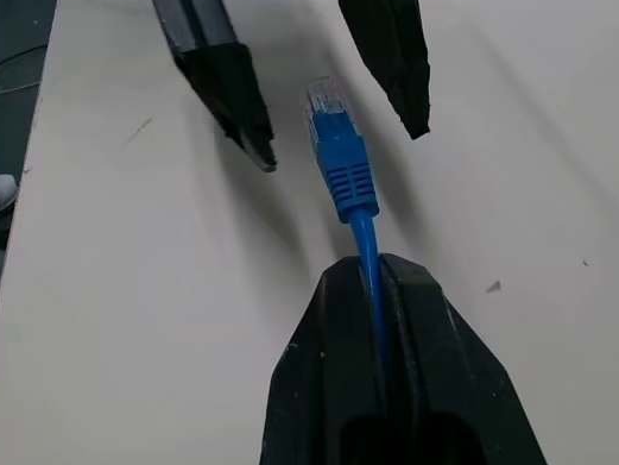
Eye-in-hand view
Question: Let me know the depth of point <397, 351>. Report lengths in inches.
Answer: About 2.8 inches.

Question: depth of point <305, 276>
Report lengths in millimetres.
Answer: About 168 millimetres.

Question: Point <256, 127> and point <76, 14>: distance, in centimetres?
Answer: About 18.9 centimetres.

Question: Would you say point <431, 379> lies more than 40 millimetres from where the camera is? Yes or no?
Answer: Yes.

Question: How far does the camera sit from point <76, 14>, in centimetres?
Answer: About 24.9 centimetres.

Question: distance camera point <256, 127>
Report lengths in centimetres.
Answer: About 12.3 centimetres.

